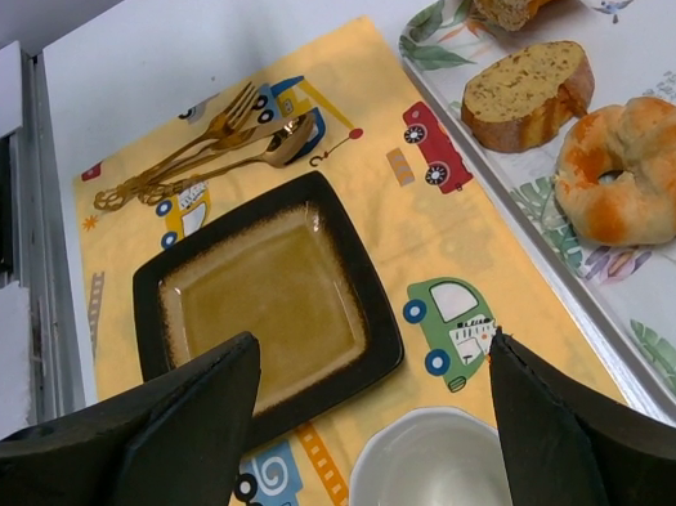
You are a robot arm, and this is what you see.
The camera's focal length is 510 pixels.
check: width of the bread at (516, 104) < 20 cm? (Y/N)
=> Y
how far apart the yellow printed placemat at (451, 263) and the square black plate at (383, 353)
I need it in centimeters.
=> About 9.0 cm
